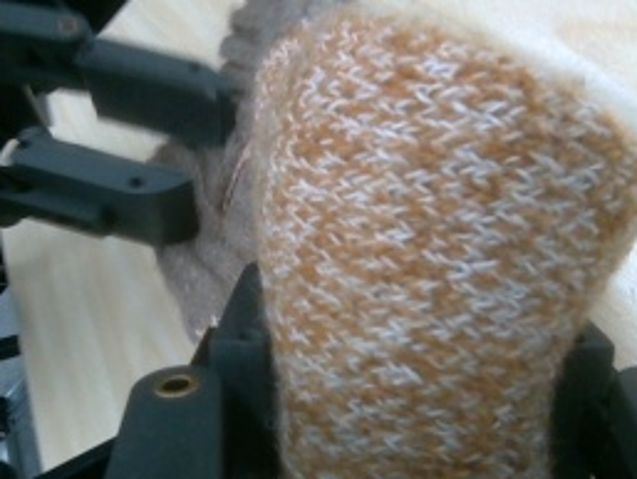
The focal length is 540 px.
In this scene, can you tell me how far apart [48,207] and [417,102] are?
9.9 cm

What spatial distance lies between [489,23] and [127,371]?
0.18m

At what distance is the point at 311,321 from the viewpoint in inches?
2.76

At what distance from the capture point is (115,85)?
0.14 metres

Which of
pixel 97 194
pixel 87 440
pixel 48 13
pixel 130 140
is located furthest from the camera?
pixel 130 140

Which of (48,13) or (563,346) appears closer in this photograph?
(563,346)

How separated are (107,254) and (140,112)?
117mm

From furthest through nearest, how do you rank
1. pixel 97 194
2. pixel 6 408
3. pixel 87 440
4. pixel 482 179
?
pixel 6 408
pixel 87 440
pixel 97 194
pixel 482 179

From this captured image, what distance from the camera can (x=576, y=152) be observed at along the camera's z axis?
0.211 feet

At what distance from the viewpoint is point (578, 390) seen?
0.241 feet

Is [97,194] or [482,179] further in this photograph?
[97,194]

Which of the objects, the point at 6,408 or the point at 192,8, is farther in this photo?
the point at 6,408

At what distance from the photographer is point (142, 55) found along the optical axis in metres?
0.14

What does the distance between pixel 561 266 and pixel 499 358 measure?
14mm

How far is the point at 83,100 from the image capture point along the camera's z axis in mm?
329

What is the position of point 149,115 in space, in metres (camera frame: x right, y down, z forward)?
(-0.045, -0.033, 0.147)

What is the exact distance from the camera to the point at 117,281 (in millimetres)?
234

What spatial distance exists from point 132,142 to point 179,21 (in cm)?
7.8

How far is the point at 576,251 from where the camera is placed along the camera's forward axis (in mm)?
66

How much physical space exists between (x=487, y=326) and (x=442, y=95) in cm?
2.8

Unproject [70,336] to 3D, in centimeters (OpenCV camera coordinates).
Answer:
(-10.8, 4.2, 23.7)

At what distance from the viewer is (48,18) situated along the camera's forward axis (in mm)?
148

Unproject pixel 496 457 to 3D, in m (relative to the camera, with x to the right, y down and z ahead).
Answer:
(0.023, 0.028, 0.068)
